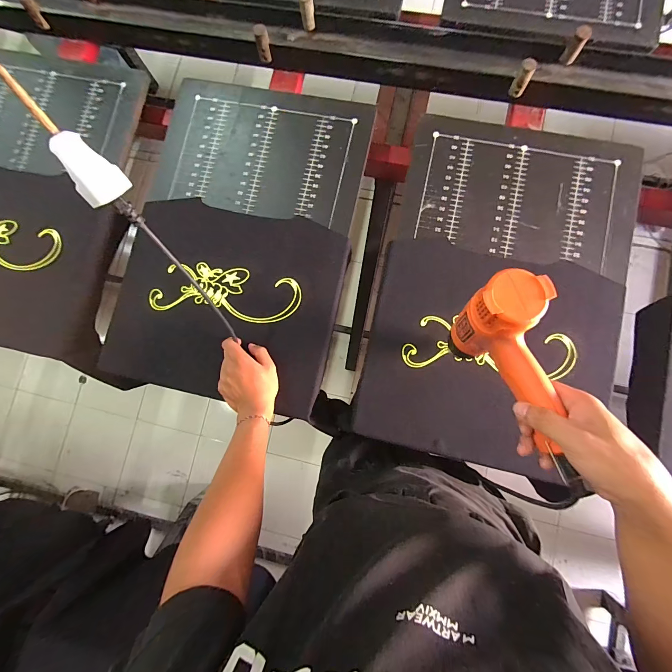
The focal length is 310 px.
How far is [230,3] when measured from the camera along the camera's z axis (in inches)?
25.94

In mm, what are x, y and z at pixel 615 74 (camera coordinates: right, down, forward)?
(524, -491, 590)

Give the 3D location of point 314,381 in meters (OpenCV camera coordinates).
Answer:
(-0.039, 0.080, 0.555)

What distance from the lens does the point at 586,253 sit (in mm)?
550

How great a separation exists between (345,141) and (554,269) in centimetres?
44.4

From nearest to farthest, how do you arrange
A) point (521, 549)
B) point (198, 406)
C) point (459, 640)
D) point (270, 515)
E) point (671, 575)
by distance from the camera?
point (459, 640) < point (671, 575) < point (521, 549) < point (270, 515) < point (198, 406)

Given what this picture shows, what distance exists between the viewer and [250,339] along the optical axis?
556 mm

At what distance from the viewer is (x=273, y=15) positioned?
25.38 inches

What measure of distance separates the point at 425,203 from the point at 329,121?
0.818 ft

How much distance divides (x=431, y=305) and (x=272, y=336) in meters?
0.29

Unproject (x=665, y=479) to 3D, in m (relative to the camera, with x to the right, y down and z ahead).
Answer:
(0.273, 0.119, 0.261)

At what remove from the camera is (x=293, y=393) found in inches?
21.55

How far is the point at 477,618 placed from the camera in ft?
0.84

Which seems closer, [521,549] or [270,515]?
[521,549]

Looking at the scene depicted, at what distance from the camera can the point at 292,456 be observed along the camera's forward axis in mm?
1366

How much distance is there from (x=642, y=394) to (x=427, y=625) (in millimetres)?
582

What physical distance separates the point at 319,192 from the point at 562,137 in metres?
0.45

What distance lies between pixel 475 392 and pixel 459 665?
37.4cm

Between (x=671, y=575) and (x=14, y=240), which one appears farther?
(x=14, y=240)

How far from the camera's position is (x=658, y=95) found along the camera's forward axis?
596mm

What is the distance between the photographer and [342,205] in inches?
23.06

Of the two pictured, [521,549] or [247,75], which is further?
[247,75]

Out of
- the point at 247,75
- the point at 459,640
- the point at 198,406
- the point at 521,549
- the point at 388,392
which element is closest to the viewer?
the point at 459,640
